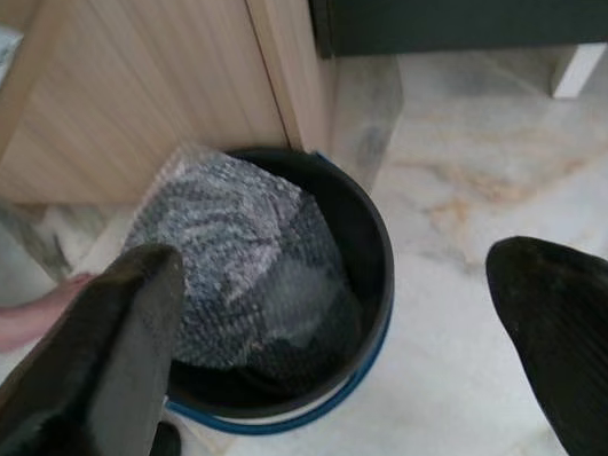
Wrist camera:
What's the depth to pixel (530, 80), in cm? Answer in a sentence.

The camera is separated from pixel (530, 80) by 82.1 cm.

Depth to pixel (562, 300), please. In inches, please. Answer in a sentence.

Pixel (562, 300) is at a depth of 3.0 in.

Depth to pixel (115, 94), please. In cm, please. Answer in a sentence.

Pixel (115, 94) sits 48.2 cm from the camera.

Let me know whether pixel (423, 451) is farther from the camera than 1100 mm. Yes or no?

no

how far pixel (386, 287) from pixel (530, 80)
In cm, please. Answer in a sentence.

Taking depth into account, pixel (386, 287) and pixel (530, 80) are 58.4 cm apart.

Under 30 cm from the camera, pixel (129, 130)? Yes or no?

no

